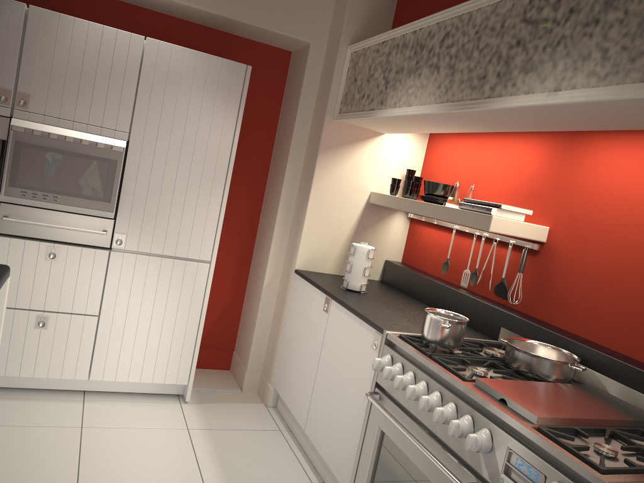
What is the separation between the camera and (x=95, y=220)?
3356 mm

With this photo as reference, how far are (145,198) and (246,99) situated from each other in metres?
1.29

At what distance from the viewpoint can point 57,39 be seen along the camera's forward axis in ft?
10.3

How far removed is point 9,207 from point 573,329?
3.09m

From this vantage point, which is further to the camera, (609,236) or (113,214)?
(113,214)

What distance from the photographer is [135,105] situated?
333cm

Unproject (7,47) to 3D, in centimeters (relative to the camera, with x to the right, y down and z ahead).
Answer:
(-172, -104, 304)

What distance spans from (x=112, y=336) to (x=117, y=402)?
442mm

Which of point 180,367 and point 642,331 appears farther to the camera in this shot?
point 180,367

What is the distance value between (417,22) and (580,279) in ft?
5.06

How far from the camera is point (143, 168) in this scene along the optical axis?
11.2 feet

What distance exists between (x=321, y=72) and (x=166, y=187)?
4.63 feet

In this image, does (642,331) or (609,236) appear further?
(609,236)

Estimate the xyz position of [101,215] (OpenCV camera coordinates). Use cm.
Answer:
(-132, -14, 335)

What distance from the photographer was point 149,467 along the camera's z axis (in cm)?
293

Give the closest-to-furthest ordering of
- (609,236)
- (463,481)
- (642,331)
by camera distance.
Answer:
(463,481)
(642,331)
(609,236)

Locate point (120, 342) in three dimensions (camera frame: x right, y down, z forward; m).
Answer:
(-1.27, 0.66, 3.52)

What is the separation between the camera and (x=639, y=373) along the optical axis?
2.18m

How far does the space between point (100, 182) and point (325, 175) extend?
1.46 metres

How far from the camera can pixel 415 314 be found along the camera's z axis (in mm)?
3165

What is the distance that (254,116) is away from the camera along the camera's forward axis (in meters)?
4.33

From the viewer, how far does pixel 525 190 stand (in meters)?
3.11

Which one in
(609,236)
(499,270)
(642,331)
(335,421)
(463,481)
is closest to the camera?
(463,481)
